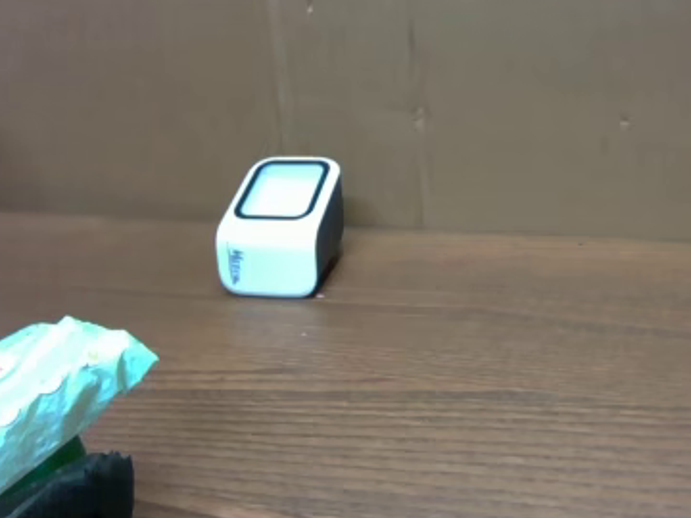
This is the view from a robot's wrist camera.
* **the white barcode scanner horizontal side vs hand:** Left.
* **fingertip plane to the white barcode scanner:** 40.5 cm.
